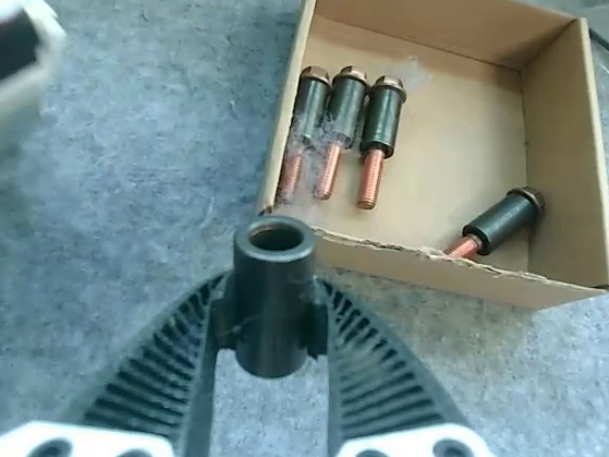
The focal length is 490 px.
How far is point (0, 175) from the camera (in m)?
0.22
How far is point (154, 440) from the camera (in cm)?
7.2
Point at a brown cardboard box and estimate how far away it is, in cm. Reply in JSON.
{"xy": [417, 15], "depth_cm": 28.3}
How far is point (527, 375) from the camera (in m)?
0.23
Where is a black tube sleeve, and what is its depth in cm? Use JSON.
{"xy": [269, 348], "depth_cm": 11.5}
